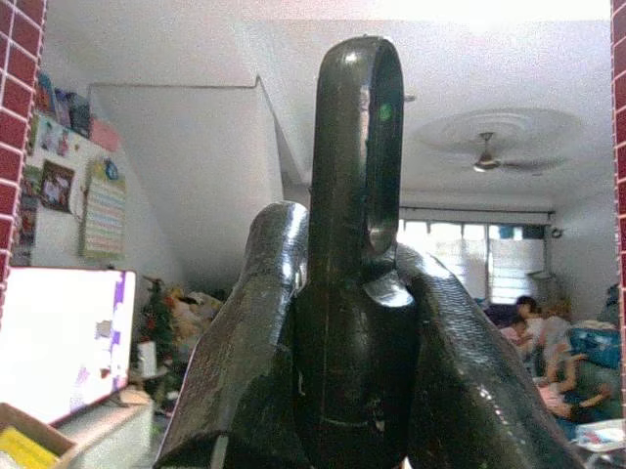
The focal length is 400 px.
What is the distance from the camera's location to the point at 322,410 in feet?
0.209

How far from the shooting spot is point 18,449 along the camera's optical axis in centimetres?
97.4

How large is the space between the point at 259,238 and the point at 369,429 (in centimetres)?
4.1

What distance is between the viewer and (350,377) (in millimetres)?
62

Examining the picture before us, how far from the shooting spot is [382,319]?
0.207 ft

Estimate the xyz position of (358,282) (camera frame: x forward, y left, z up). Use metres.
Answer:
(0.065, -0.007, -0.009)

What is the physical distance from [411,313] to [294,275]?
0.021 meters

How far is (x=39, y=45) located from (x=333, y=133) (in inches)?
28.46

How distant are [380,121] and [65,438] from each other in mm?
1278

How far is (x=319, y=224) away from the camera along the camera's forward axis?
0.226ft

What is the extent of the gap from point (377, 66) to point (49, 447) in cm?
129.7

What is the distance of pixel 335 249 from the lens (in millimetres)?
67

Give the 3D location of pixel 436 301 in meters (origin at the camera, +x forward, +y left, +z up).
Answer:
(0.065, -0.020, -0.012)

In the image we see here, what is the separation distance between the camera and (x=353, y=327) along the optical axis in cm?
6.2

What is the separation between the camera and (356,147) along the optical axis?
0.066 metres

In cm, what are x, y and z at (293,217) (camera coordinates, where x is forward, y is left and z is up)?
(8.8, 0.4, 0.3)

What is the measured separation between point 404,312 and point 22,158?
0.680 m

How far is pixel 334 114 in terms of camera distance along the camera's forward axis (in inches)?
2.63
